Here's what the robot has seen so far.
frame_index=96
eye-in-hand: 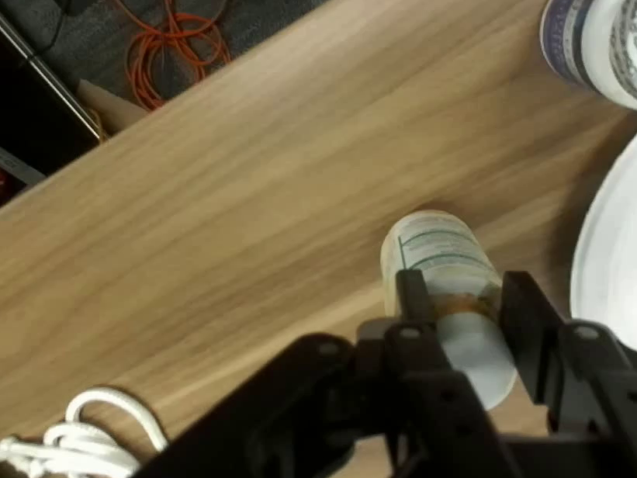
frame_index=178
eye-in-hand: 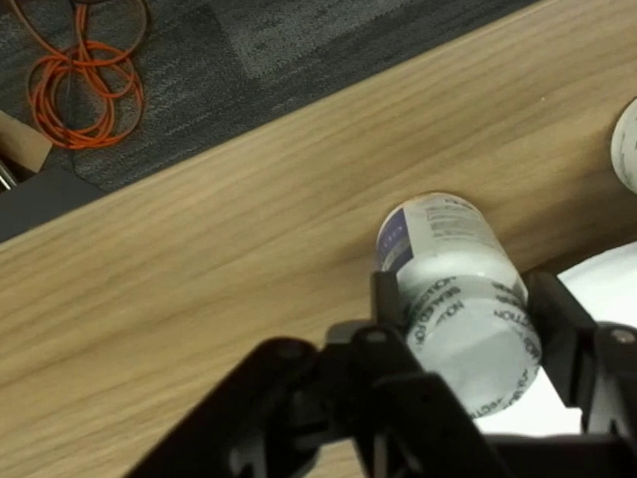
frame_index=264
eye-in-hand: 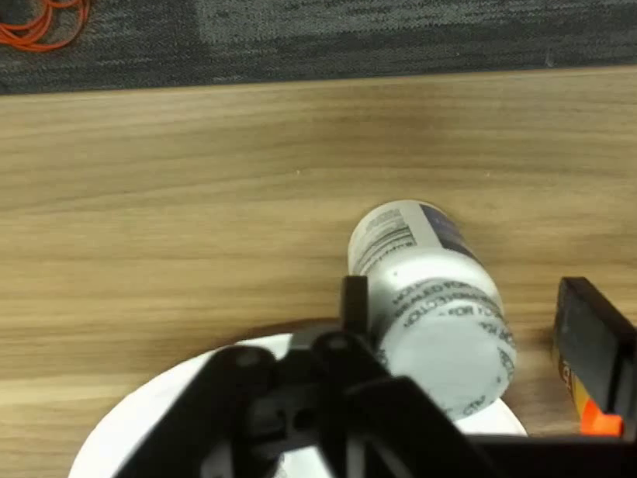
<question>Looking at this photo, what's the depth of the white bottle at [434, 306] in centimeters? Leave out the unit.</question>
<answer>15</answer>
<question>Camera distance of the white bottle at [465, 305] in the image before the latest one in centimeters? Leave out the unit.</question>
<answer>14</answer>
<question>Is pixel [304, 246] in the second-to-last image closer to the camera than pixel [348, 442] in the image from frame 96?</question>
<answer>No</answer>
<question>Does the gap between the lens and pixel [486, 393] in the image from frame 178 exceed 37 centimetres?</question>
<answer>No</answer>
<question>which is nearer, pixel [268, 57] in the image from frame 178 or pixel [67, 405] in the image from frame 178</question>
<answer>pixel [67, 405] in the image from frame 178</answer>
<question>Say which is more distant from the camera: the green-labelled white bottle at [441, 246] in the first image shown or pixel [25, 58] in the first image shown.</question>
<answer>pixel [25, 58] in the first image shown</answer>
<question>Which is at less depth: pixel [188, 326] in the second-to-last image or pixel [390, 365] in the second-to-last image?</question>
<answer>pixel [390, 365] in the second-to-last image</answer>
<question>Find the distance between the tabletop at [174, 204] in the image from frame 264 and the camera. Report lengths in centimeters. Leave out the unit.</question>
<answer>23</answer>
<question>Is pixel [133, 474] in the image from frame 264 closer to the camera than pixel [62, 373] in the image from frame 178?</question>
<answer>Yes</answer>
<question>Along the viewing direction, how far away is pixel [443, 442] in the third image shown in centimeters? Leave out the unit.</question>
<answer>8</answer>
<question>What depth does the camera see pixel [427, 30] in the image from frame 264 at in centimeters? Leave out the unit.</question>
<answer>125</answer>
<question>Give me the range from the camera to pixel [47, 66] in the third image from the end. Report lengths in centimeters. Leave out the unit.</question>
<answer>140</answer>
